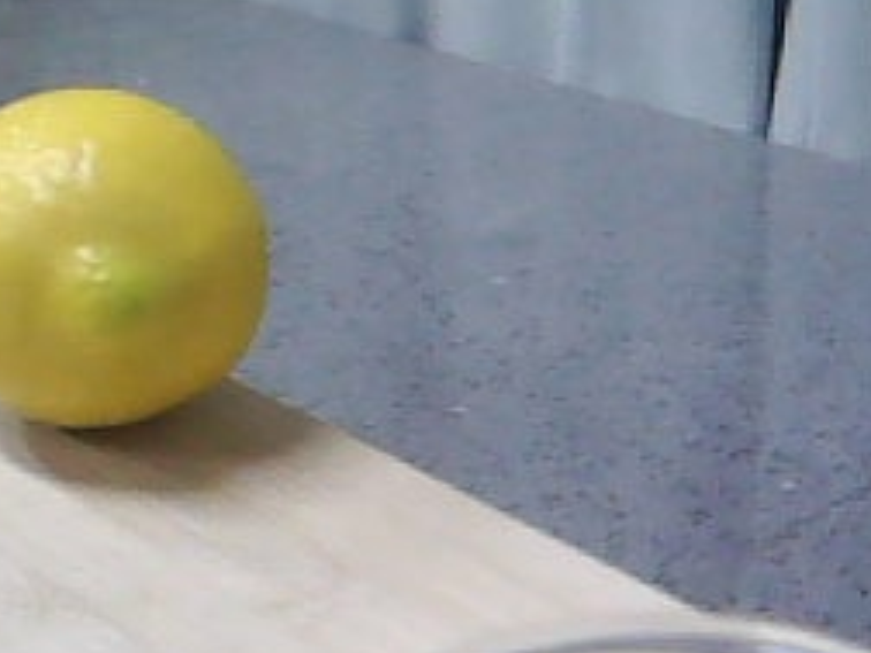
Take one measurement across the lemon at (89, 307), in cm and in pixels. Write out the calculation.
Physical size ≈ 6.3 cm
Opposite edges: (89, 88), (89, 426)
Apparent size = 426 - 88 = 338 px
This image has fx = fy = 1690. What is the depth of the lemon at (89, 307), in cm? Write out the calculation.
Depth = focal length * physical size / apparent size = 1690 * 6.3 / 338 = 31.5 cm
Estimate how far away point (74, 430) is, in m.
0.338
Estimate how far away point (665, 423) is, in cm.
41.2
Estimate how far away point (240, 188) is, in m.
0.322
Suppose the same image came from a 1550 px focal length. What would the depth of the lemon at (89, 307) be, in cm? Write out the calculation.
Depth = focal length * physical size / apparent size = 1550 * 6.3 / 338 = 28.9 cm
